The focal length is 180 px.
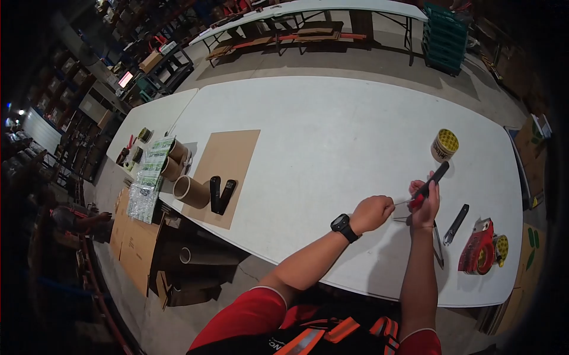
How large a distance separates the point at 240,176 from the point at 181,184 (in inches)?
8.13

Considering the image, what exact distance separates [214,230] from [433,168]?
0.72m

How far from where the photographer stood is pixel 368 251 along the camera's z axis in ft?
1.27

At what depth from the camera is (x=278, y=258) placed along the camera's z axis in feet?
1.49

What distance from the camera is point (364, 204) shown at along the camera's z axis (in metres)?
0.38

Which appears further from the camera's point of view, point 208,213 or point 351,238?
point 208,213

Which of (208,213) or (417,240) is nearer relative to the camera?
(417,240)

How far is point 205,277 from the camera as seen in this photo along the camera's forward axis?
1.12 meters

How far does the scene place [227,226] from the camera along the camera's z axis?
0.54 meters

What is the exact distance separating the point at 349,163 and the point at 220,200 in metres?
0.42

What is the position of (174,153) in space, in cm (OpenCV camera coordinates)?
(-43.7, -10.8, 65.4)

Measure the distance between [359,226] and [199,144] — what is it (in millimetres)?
725

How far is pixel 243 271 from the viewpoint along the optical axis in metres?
1.23

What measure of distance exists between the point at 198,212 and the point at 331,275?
49.0cm

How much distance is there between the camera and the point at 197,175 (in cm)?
66.9

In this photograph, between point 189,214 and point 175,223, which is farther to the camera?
point 175,223

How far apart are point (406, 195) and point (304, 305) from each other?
44.9cm

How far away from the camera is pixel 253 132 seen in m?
0.67

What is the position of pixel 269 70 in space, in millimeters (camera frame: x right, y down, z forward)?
(-165, -1567, 2275)

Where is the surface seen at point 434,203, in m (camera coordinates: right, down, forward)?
(0.358, 0.055, 0.308)

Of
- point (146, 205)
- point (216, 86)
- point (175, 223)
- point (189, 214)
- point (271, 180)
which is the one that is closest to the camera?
point (271, 180)

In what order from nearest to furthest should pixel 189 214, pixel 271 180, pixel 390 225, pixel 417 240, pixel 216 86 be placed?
pixel 417 240
pixel 390 225
pixel 271 180
pixel 189 214
pixel 216 86

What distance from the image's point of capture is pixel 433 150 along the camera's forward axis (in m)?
0.41
